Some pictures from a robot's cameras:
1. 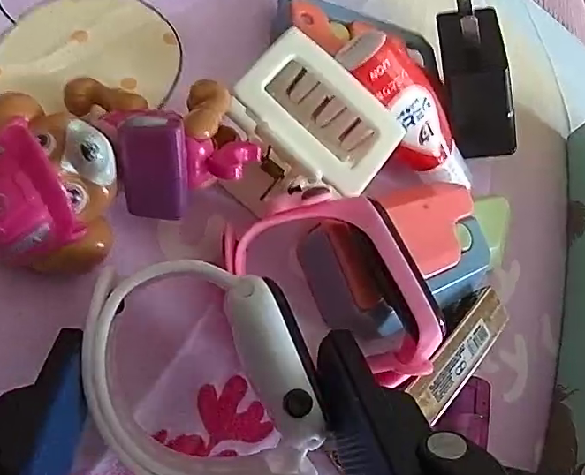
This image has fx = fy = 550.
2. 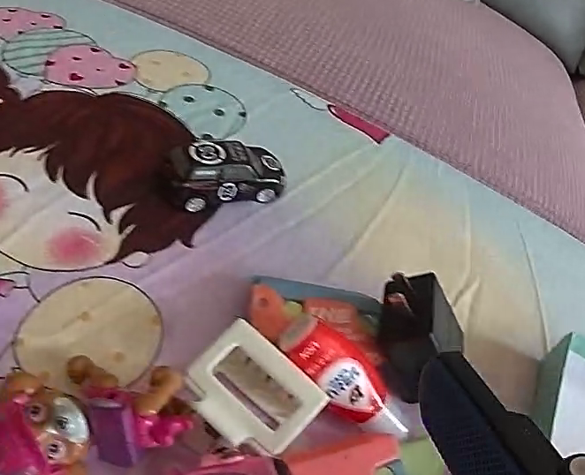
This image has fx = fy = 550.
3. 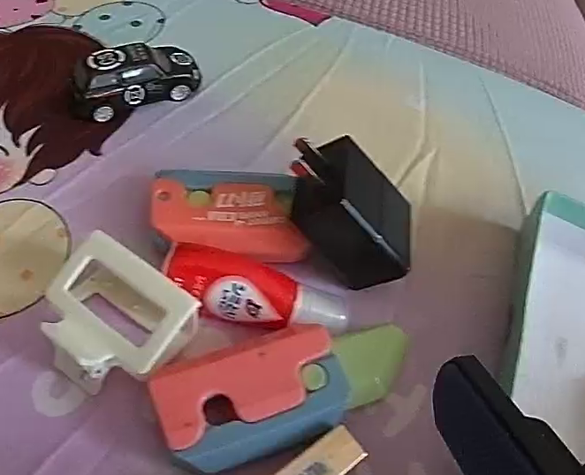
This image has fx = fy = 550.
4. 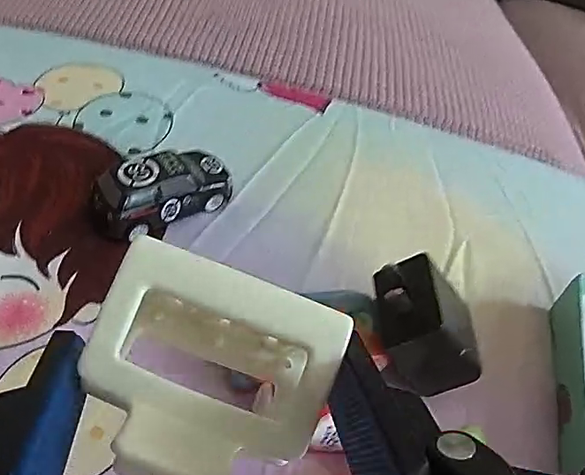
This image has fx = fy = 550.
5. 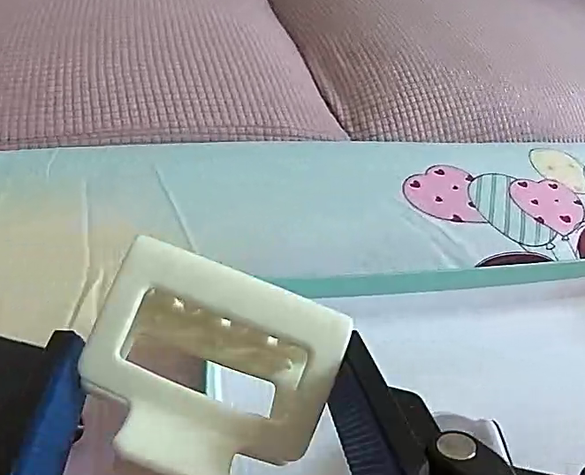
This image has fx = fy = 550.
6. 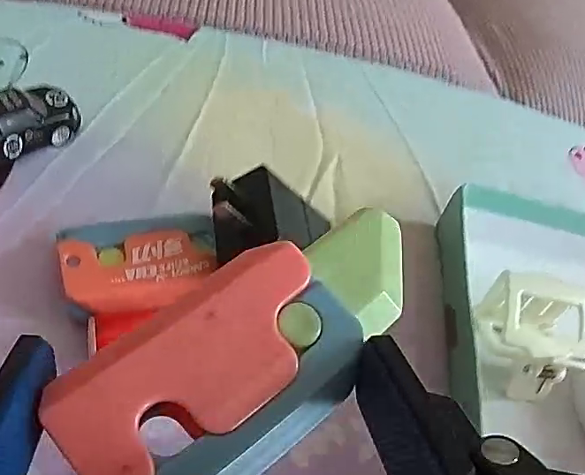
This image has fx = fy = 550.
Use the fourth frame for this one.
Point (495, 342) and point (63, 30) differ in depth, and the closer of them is point (495, 342).
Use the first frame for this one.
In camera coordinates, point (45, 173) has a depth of 104 millimeters.
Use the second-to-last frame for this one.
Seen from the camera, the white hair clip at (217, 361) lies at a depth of 117 millimeters.
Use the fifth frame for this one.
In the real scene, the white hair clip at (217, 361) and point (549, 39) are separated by 654 millimeters, point to point.
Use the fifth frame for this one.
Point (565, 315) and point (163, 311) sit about 263 millimeters from each other.
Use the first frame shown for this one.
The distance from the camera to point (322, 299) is 165 millimeters.
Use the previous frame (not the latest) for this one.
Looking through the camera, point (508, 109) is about 482 millimeters away.
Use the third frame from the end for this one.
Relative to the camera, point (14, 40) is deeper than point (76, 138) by 69 millimeters.
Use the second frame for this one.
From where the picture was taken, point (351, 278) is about 297 millimeters away.
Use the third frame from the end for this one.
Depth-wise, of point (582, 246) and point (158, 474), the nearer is point (158, 474).
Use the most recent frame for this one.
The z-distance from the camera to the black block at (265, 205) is 194 millimeters.
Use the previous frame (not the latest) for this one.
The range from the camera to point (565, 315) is 291 millimeters.
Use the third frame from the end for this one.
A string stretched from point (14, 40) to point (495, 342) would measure 383 millimeters.
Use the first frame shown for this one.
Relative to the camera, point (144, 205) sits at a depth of 135 millimeters.
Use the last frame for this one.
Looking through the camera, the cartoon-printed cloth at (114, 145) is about 253 millimeters away.
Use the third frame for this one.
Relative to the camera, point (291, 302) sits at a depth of 210 millimeters.
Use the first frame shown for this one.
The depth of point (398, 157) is 197 millimeters.
